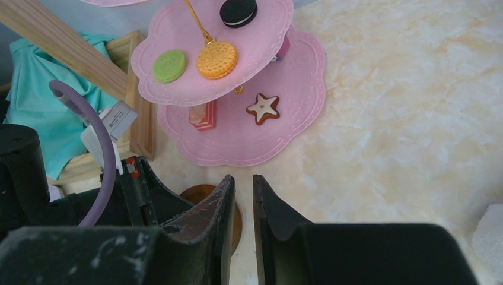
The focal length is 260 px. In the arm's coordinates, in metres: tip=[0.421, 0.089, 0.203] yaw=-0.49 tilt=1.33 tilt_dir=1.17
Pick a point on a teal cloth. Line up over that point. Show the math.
Teal cloth: pixel (37, 112)
Where the gripper would land: (297, 224)
Offset right in the picture ≈ -0.378 m
Offset up in the picture ≈ 0.168 m
Picture right, in the arm's axes = (cos(yaw), sin(yaw)) = (cos(-0.49), sin(-0.49)) = (0.882, -0.471)
Picture up, in the arm's axes = (-sin(yaw), cos(yaw)) = (0.471, 0.882)
Move = offset right × picture right + offset up × picture up = -0.378 × (0.882, -0.471) + 0.168 × (0.471, 0.882) = (-0.254, 0.326) m
Goal = tip + move = (0.421, 0.089) + (-0.254, 0.326) = (0.167, 0.415) m
Length of the move = √((-0.254)² + 0.326²) = 0.413 m
Already lined up (within 0.02 m)? 0.413 ≥ 0.02, so no
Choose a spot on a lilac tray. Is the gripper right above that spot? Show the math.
Lilac tray: pixel (239, 143)
Where the gripper would land: (297, 224)
Offset right in the picture ≈ -0.070 m
Offset up in the picture ≈ 0.110 m
Picture right, in the arm's axes = (cos(yaw), sin(yaw)) = (cos(-0.49), sin(-0.49)) = (0.882, -0.471)
Picture up, in the arm's axes = (-sin(yaw), cos(yaw)) = (0.471, 0.882)
Move = offset right × picture right + offset up × picture up = -0.070 × (0.882, -0.471) + 0.110 × (0.471, 0.882) = (-0.010, 0.130) m
Goal = tip + move = (0.421, 0.089) + (-0.010, 0.130) = (0.411, 0.219) m
Length of the move = √((-0.010)² + 0.130²) = 0.130 m
Lined up (within 0.02 m)? 0.130 ≥ 0.02, so no
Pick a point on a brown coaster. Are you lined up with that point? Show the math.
Brown coaster: pixel (198, 192)
Where the gripper would land: (297, 224)
Offset right in the picture ≈ -0.130 m
Offset up in the picture ≈ 0.045 m
Picture right, in the arm's axes = (cos(yaw), sin(yaw)) = (cos(-0.49), sin(-0.49)) = (0.882, -0.471)
Picture up, in the arm's axes = (-sin(yaw), cos(yaw)) = (0.471, 0.882)
Move = offset right × picture right + offset up × picture up = -0.130 × (0.882, -0.471) + 0.045 × (0.471, 0.882) = (-0.093, 0.101) m
Goal = tip + move = (0.421, 0.089) + (-0.093, 0.101) = (0.328, 0.190) m
Length of the move = √((-0.093)² + 0.101²) = 0.137 m
Lined up (within 0.02 m)? 0.137 ≥ 0.02, so no
